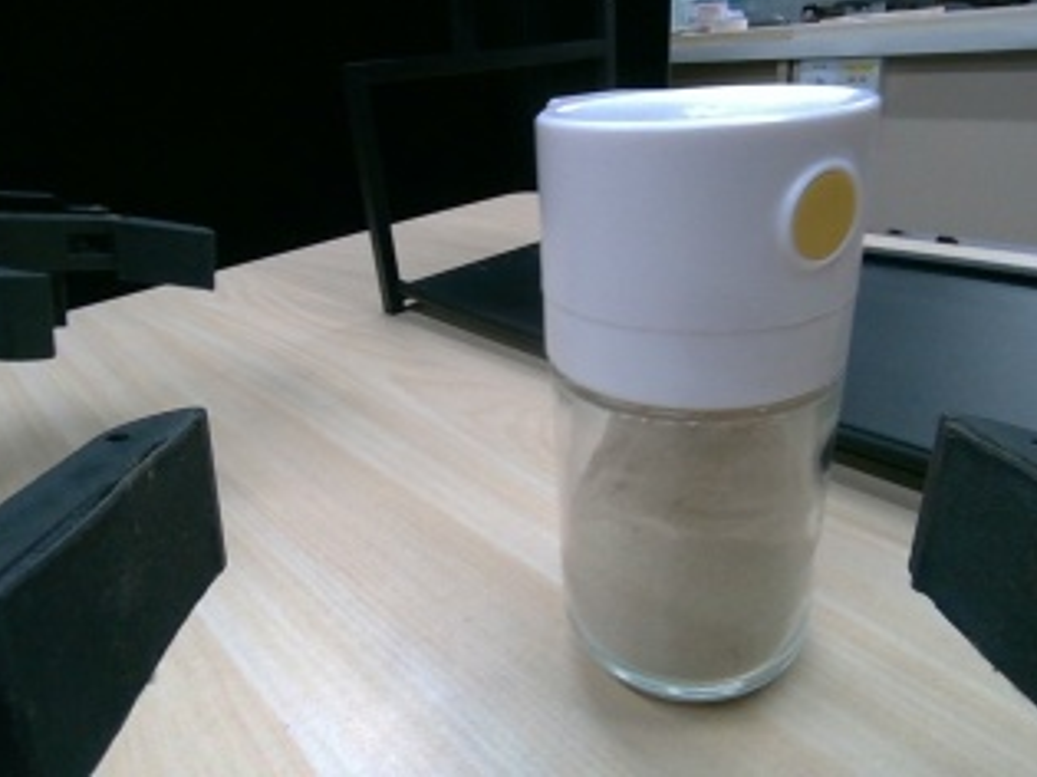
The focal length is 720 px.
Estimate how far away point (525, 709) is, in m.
0.165
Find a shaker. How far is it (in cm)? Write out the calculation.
Position in the image: (696, 396)
Edge pixels: (558, 393), (841, 393)
Size in the image = 841 - 558 = 283 px
Actual size ≈ 5.4 cm
Depth = focal length * actual size / size in the image = 720 * 5.4 / 283 = 13.7 cm
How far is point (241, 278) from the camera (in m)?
0.518
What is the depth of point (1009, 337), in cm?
31.7
